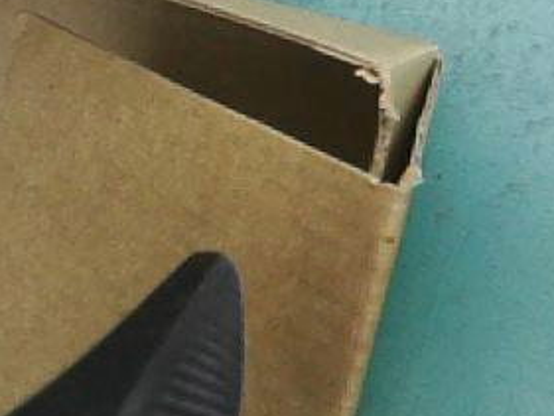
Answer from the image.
**Question:** So how far away from us is pixel (206,361) in this picture?
1) 3cm 2) 5cm 3) 22cm 4) 11cm
**Answer:** 4

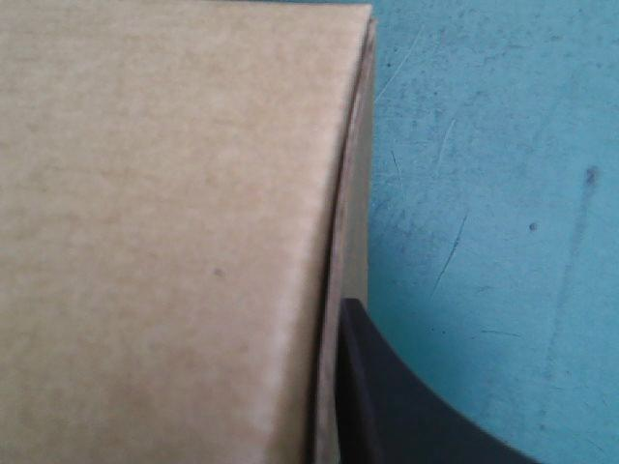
**Question:** So how far away from us is pixel (611,87) in this picture?
1) 24cm 2) 51cm
**Answer:** 1

